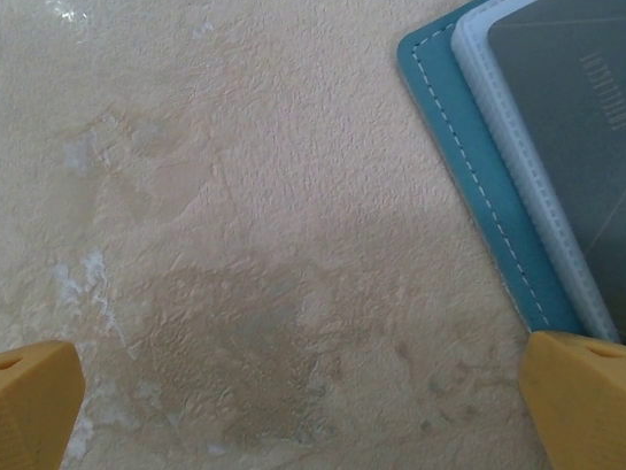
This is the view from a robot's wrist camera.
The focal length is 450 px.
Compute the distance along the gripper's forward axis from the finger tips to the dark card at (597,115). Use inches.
approximately 0.5 in
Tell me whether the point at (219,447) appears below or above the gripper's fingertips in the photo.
below
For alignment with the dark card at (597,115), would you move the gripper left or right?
right
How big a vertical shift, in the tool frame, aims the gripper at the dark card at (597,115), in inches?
up by 1.9 in
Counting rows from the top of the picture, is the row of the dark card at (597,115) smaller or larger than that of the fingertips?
smaller
